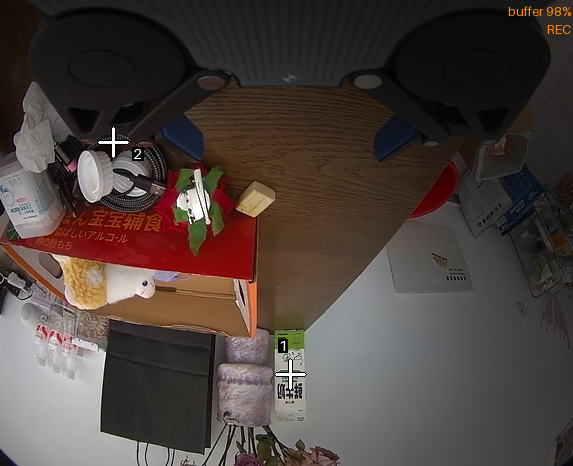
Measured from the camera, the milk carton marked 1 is 0.562 meters away.
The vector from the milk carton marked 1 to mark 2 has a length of 0.587 meters.
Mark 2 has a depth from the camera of 0.178 meters.
